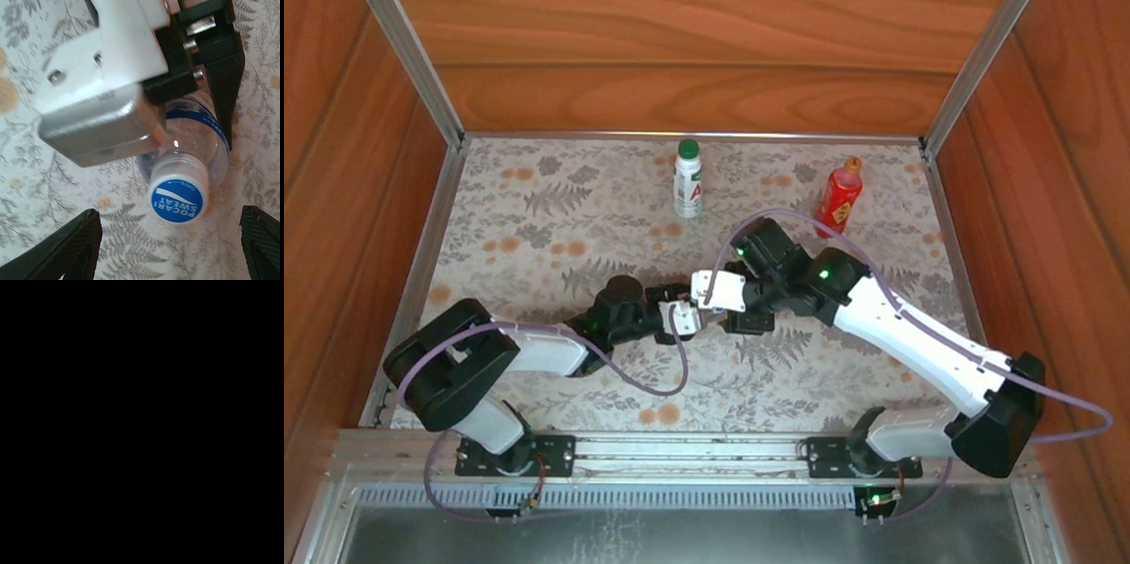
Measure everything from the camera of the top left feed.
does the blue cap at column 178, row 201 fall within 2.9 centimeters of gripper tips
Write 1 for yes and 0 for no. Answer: 1
